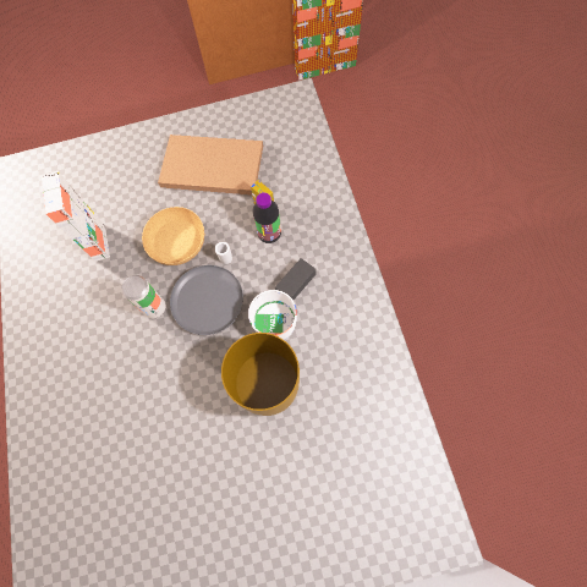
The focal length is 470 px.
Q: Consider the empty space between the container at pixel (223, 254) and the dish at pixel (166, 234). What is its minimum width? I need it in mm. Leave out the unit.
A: 40
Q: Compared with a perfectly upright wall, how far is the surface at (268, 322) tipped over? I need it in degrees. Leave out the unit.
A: 90
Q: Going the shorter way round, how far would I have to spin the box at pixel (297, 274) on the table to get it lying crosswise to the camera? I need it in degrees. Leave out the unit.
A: 51
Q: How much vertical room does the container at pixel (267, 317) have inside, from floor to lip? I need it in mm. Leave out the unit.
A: 66
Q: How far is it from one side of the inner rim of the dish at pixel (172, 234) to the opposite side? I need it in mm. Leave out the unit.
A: 141
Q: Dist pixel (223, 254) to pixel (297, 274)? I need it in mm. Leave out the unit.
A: 168
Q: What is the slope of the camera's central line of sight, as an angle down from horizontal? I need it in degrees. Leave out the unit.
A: 70
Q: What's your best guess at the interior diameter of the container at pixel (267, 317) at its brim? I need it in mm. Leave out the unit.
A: 94
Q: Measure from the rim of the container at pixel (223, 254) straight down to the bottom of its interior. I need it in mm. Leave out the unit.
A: 52
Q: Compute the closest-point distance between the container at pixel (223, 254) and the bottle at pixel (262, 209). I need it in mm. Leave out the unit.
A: 74
